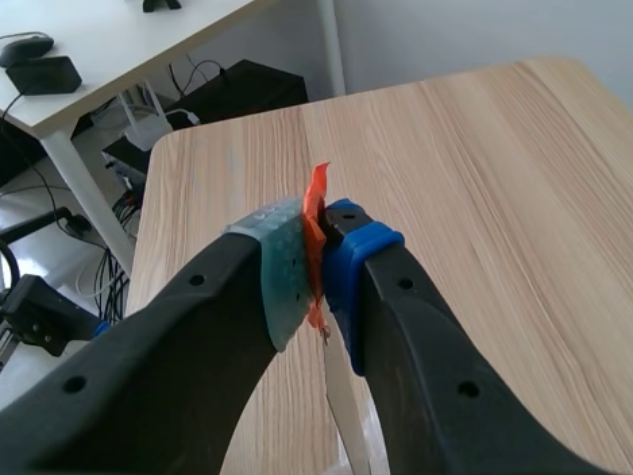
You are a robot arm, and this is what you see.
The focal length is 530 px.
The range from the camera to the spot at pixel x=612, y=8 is 0.778 m.
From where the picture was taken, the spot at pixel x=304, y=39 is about 1.259 m away.
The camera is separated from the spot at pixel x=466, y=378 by 0.067 m.
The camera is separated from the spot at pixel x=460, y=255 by 0.510 m.
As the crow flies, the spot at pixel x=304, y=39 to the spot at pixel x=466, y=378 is 1.292 m.
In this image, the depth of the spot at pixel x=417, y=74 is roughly 1.145 m.
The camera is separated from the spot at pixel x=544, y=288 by 0.468 m.
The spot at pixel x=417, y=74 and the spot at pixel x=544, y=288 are 0.791 m apart.
